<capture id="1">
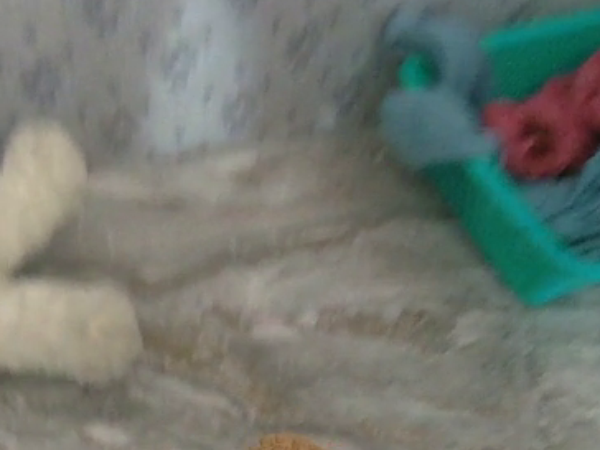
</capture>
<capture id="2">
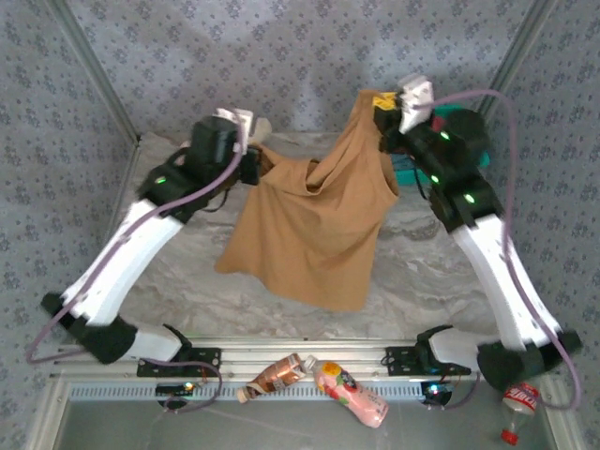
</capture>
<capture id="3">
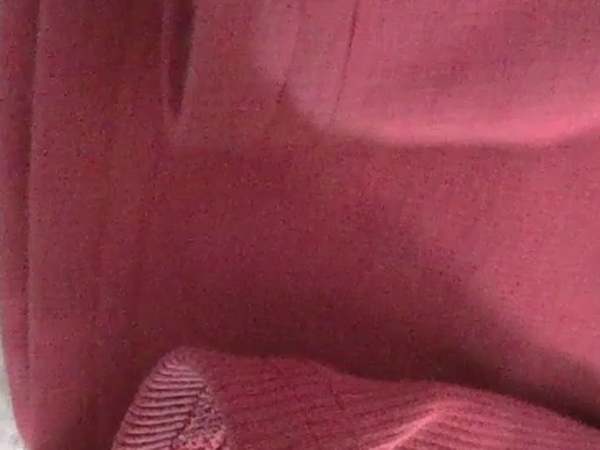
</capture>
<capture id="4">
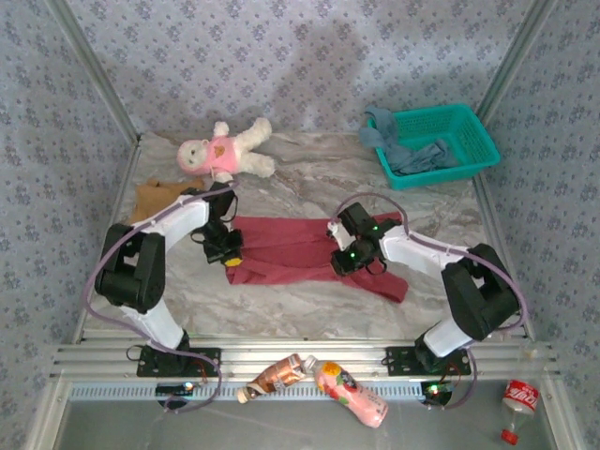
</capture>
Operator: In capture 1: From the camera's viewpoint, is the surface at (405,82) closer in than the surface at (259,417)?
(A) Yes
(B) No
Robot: B
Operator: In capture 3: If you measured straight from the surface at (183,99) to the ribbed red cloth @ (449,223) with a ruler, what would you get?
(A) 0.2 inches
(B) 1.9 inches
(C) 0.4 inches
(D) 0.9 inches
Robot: B
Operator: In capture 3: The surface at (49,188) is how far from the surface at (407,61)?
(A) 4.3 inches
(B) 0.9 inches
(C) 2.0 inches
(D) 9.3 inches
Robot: C
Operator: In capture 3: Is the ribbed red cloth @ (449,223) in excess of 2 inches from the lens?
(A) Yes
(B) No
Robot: A
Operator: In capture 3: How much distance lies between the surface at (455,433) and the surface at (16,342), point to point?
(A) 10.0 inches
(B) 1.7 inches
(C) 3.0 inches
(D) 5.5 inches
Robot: C
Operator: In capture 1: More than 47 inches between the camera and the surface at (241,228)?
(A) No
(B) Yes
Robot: A
